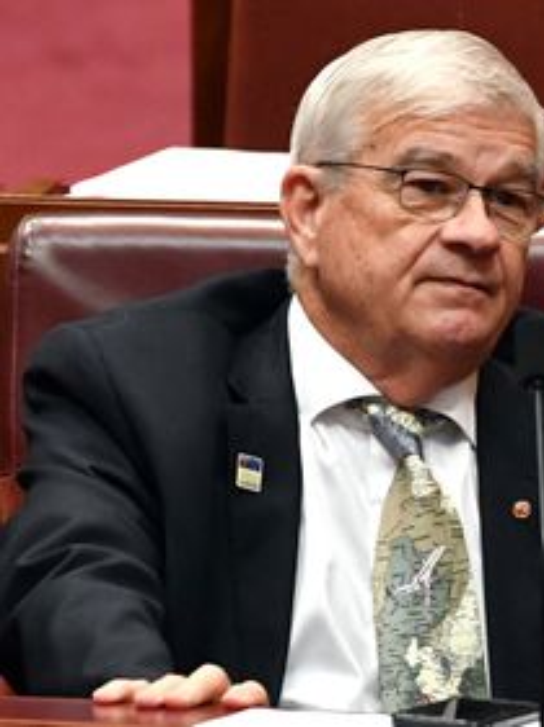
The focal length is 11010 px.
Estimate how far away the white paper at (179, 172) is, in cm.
775.9
